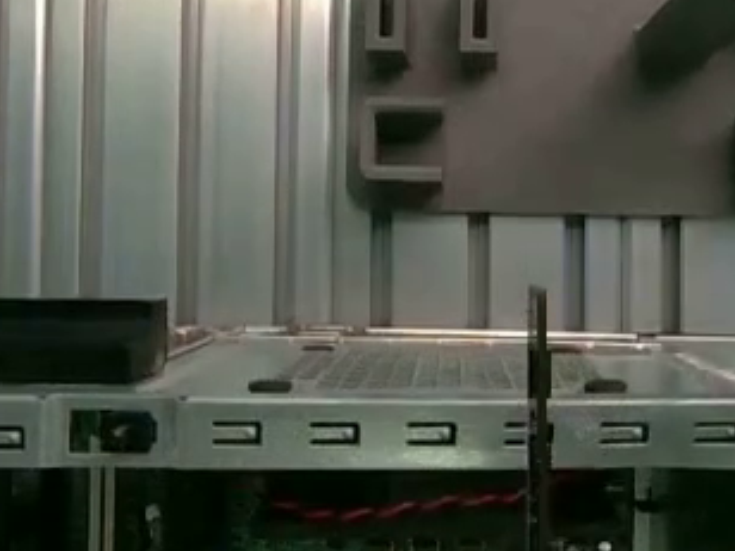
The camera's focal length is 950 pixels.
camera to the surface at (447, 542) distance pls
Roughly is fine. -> 37cm
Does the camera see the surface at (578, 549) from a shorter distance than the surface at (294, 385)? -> no
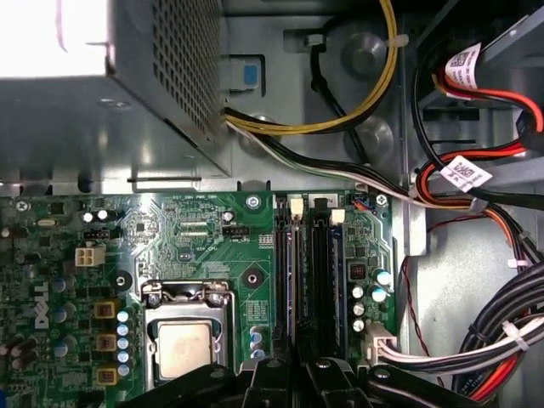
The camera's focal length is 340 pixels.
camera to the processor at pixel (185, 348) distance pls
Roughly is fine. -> 18cm
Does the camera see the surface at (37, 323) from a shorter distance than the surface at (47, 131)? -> no
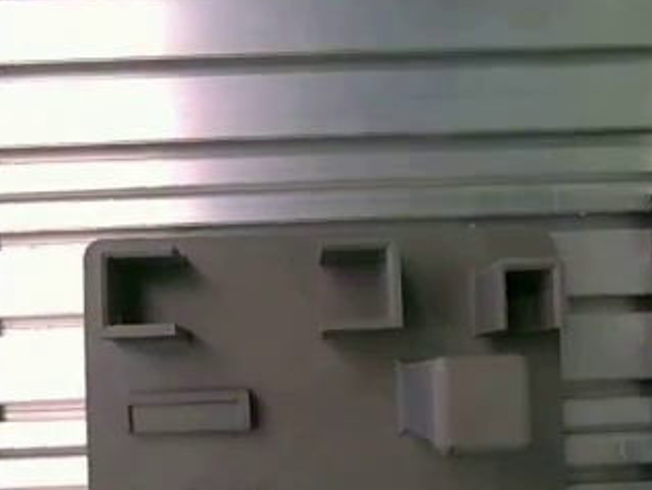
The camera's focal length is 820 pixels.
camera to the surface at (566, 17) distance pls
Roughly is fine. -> 41cm
